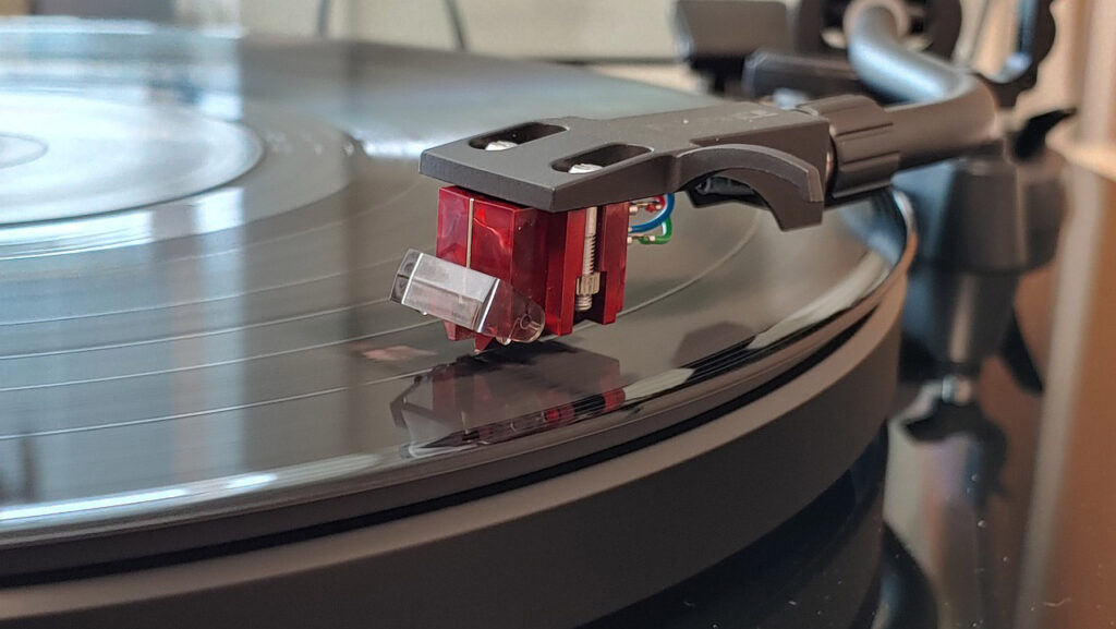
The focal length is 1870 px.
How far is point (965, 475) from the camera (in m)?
0.236
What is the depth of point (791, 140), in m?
0.222
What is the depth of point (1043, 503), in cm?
22.8
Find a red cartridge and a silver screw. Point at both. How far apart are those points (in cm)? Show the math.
Red cartridge: at (538, 256), depth: about 19.8 cm
Silver screw: at (589, 253), depth: about 20.2 cm
Difference across the image: about 0.5 cm
Depth difference = 20.2 - 19.8 = 0.4 cm
Straight-line distance = sqrt(difference across the image^2 + depth difference^2) = sqrt(0.5^2 + 0.4^2) = 0.6 cm
